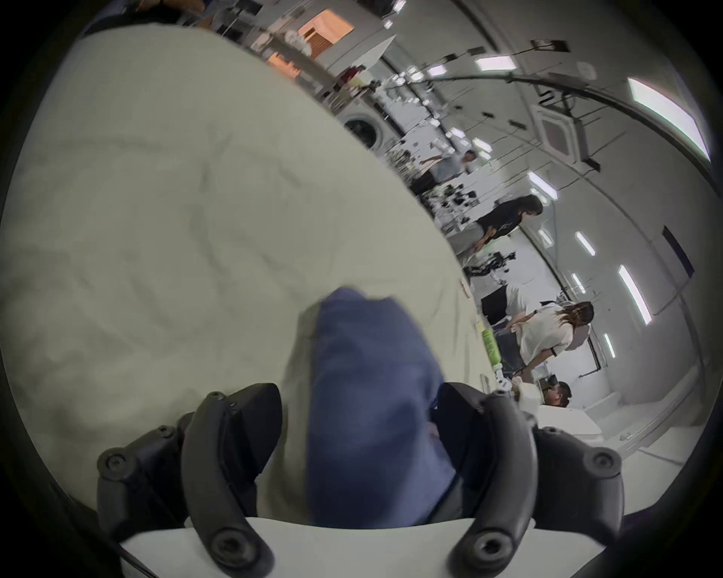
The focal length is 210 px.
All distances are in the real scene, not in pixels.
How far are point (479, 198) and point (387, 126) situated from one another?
6.215 m

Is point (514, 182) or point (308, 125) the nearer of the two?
point (308, 125)

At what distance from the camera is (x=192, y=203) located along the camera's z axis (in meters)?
0.118

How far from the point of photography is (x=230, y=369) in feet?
0.328

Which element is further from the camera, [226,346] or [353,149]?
[353,149]

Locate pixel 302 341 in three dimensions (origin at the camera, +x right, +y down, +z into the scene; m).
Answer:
(-0.044, 0.038, 0.150)

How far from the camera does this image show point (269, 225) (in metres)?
0.175

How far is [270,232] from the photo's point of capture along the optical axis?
173 mm

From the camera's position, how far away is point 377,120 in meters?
1.543

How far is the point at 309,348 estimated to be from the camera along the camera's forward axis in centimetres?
15.2

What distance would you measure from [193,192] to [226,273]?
0.253ft

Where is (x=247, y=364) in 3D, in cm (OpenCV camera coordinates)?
(-6.8, 4.4, 11.0)

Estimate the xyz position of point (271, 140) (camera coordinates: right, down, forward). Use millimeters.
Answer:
(-131, -216, 243)

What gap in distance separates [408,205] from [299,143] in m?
0.585

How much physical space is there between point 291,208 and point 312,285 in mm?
93

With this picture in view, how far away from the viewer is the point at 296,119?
1.196 ft

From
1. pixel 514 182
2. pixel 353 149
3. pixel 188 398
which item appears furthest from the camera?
pixel 514 182

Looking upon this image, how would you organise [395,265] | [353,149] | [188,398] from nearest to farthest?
[188,398] < [395,265] < [353,149]

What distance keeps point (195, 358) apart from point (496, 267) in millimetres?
5031

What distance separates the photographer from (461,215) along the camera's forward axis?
4750 mm

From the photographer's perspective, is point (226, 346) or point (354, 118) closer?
point (226, 346)

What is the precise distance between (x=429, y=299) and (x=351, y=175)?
0.318m

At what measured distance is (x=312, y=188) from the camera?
10.50 inches
